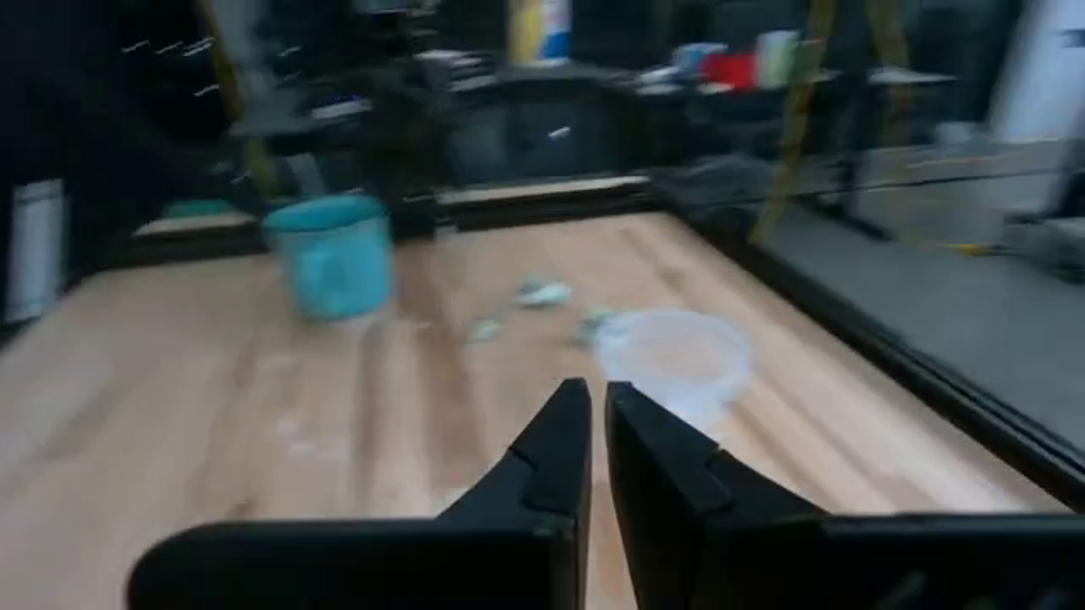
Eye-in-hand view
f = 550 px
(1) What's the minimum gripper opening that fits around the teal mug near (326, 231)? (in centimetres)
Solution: The teal mug near (326, 231): about 9.9 centimetres.
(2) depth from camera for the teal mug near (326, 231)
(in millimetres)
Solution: Estimated at 478 millimetres.
